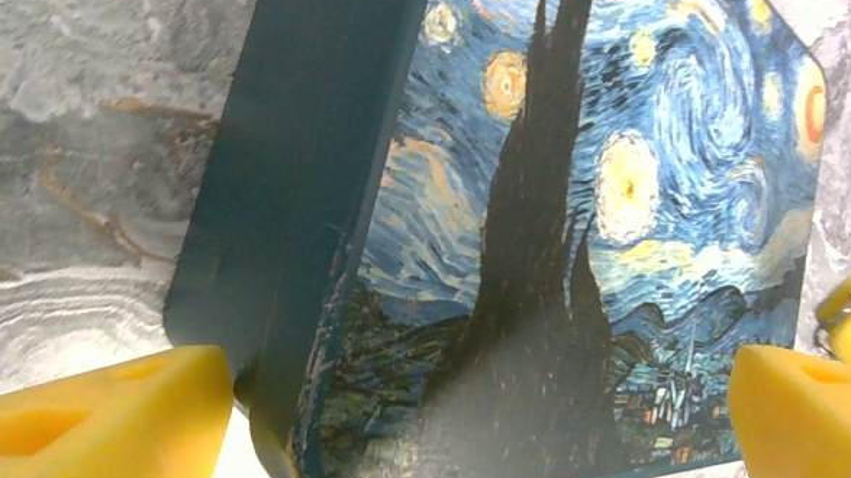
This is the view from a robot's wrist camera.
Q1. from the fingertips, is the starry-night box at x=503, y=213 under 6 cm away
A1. Yes.

